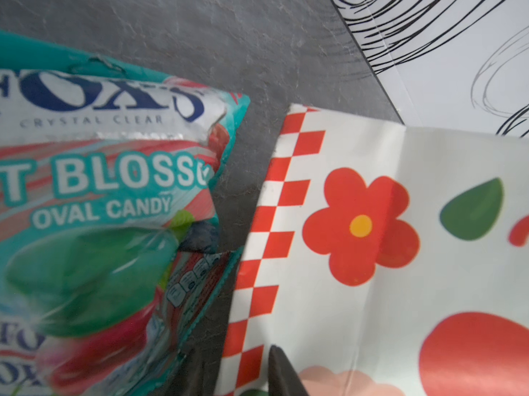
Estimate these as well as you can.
[request] How much lateral travel brings the tool tip in line with the green packet? I need it in millimetres. Return JSON. Positive means right.
[reply] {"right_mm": -50}
[request] How far is the green packet beyond where the jaws currently end, along the gripper axis? I need it in millimetres. Return JSON.
[reply] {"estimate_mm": 8}
[request] What is the vertical displacement of the green packet from the gripper axis in the gripper's frame? I need it in millimetres. Return JSON. Count down as positive.
[reply] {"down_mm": -73}
